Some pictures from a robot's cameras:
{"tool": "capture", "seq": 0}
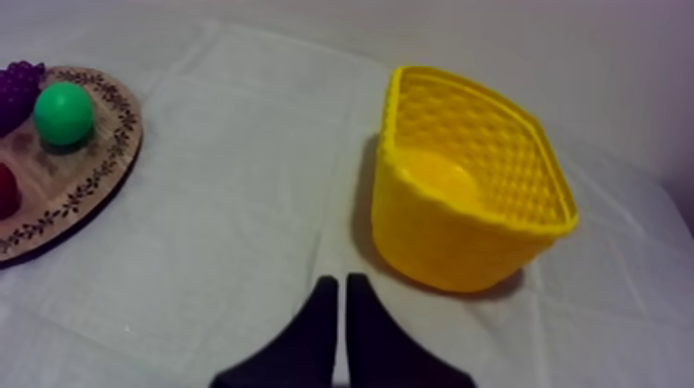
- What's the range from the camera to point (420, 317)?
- Roughly 32.9 cm.
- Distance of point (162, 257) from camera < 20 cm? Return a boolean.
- False
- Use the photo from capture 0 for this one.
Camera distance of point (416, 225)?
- Roughly 29.9 cm.
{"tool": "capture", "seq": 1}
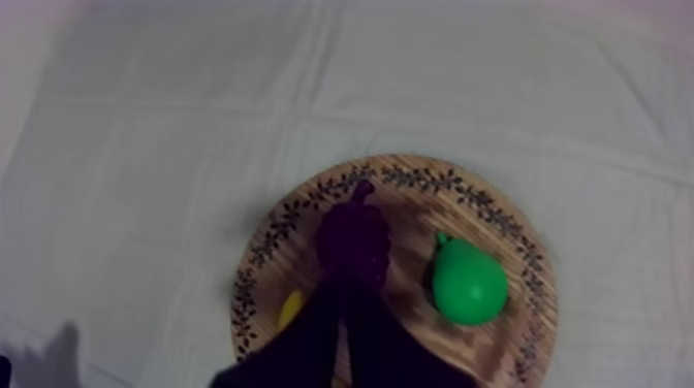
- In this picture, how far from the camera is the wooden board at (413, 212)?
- Roughly 39.0 cm.
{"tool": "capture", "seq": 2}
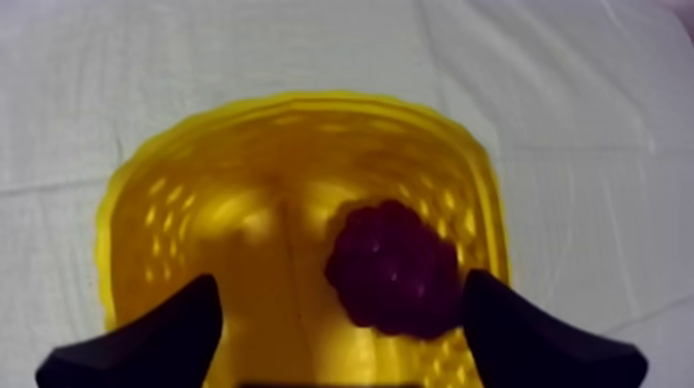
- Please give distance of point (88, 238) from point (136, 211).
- Roughly 12.2 cm.
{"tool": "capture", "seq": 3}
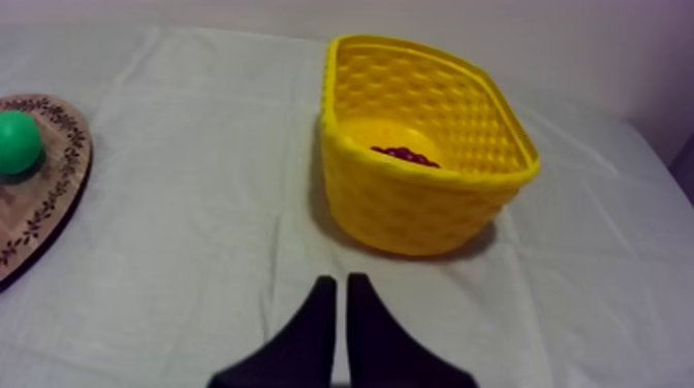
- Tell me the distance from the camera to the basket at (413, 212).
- Roughly 29.7 cm.
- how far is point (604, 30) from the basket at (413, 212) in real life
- Roughly 63.3 cm.
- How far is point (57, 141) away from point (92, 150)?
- Roughly 4.7 cm.
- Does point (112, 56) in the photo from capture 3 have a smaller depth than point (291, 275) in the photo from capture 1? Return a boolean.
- False
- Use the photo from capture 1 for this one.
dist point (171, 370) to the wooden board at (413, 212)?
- Roughly 30.9 cm.
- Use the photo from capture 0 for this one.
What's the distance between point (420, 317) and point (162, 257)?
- Roughly 22.3 cm.
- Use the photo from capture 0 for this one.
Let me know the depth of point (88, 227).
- Roughly 29.1 cm.
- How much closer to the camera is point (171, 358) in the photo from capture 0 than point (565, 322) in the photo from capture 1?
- 10.2 cm.
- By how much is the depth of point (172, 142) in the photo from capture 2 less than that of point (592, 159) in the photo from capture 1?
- 22.8 cm.
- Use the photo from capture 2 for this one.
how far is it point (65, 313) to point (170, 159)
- Roughly 17.4 cm.
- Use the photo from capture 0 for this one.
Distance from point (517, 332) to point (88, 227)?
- Roughly 40.3 cm.
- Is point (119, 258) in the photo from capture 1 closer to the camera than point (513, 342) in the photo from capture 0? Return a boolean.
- False
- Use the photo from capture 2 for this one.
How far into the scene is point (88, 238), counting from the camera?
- Roughly 24.0 cm.
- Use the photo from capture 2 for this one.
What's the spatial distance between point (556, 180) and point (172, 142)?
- Roughly 30.1 cm.
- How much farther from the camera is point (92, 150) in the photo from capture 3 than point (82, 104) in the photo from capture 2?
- 10.6 cm.
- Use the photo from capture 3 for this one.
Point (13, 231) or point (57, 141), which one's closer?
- Point (13, 231).
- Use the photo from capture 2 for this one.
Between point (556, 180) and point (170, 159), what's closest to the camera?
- Point (170, 159).
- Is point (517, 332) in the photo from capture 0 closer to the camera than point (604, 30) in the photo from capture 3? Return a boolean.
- True
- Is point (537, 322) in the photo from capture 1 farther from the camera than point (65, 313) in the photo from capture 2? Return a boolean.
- True
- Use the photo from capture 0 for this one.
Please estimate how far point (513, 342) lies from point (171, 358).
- Roughly 29.0 cm.
